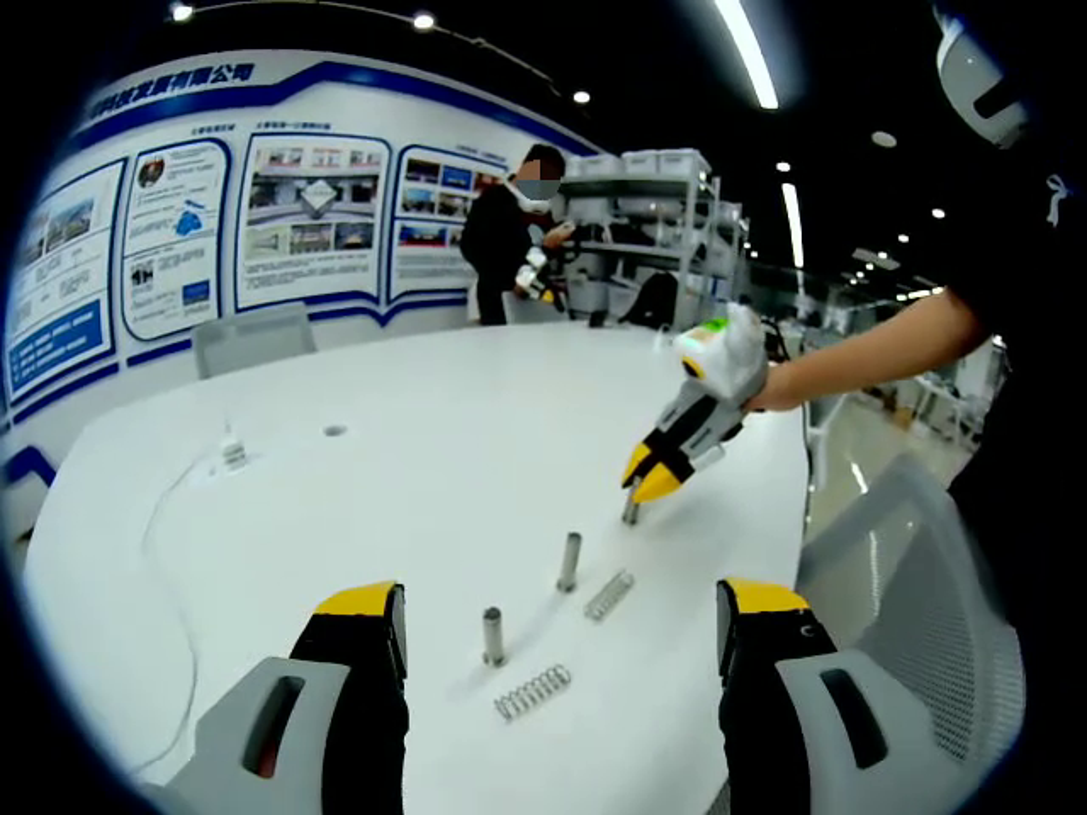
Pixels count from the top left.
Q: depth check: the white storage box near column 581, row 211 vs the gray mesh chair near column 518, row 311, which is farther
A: My answer is the white storage box.
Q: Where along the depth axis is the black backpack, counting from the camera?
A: About 224.6 cm from the camera.
